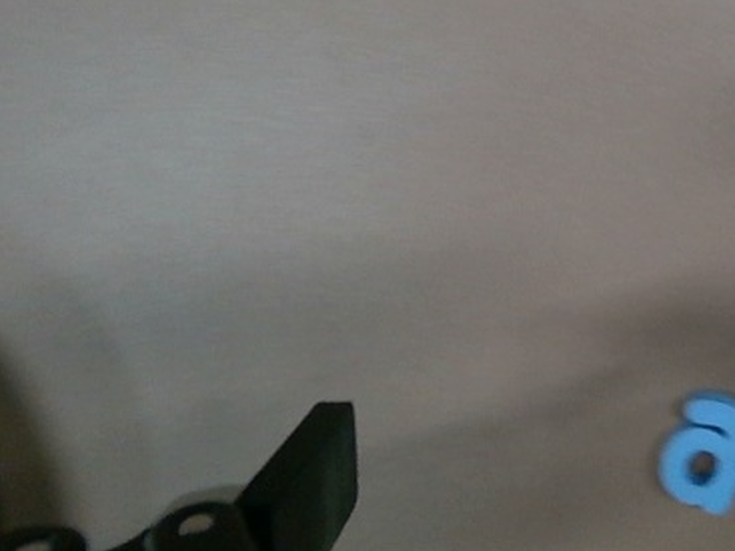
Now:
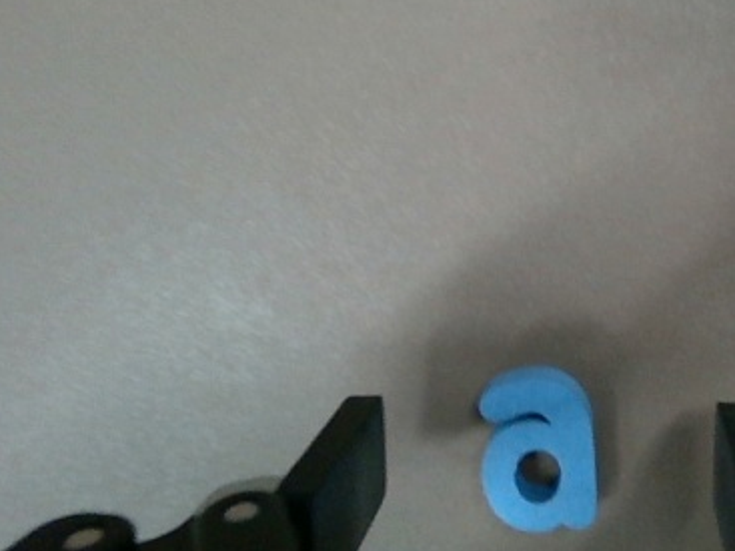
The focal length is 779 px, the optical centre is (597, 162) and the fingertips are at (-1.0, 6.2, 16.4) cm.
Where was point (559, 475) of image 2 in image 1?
[713, 471]
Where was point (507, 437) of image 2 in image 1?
[685, 437]
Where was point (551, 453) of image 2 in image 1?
[713, 455]
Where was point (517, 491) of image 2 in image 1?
[683, 476]
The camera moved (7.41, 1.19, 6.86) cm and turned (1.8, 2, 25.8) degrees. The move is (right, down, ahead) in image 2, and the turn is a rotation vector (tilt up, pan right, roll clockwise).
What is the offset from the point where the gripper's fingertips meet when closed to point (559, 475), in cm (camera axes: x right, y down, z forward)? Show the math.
In image 1: (713, 471)
Lens distortion: small
Without the rotation = (713, 471) rotated by (-1.8, -2, -25.8) degrees = (816, 420)
Shift in x = 816 - 559 = 257 px
Pixels from centre = 816 - 597 = 219 px
Depth = (focal length * move right - pixels from centre * move ahead) / shift = (779 * 7.41 - 219 * 6.86) / 257 = (5772.39 - 1502.34) / 257 = 4270.05 / 257 = 16.6 cm
Right of the camera = (x - centre x) * depth / focal length = (559 - 597) * 16.6 / 779 = -0.8 cm
Down from the camera = (y - centre y) * depth / focal length = (475 - 162) * 16.6 / 779 = 6.7 cm
Offset = (right, down, depth) - fingertips = (-0.8, 6.7, 16.6) - (-1.0, 6.2, 16.4) = (0.2, 0.5, 0.2) cm
Between the fingers? yes
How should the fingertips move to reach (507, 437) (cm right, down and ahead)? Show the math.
In image 1: (685, 437)
Lens distortion: small
Without the rotation = (685, 437) rotated by (-1.8, -2, -25.8) degrees = (776, 402)
Shift in x = 776 - 507 = 269 px
Pixels from centre = 776 - 597 = 179 px
Depth = (focal length * move right - pixels from centre * move ahead) / shift = (779 * 7.41 - 179 * 6.86) / 269 = (5772.39 - 1227.94) / 269 = 4544.45 / 269 = 16.9 cm
Right of the camera = (x - centre x) * depth / focal length = (507 - 597) * 16.9 / 779 = -2.0 cm
Down from the camera = (y - centre y) * depth / focal length = (437 - 162) * 16.9 / 779 = 6.0 cm
Offset = (right, down, depth) - fingertips = (-2.0, 6.0, 16.9) - (-1.0, 6.2, 16.4) = (-1.0, -0.2, 0.5) cm
Between the fingers? yes
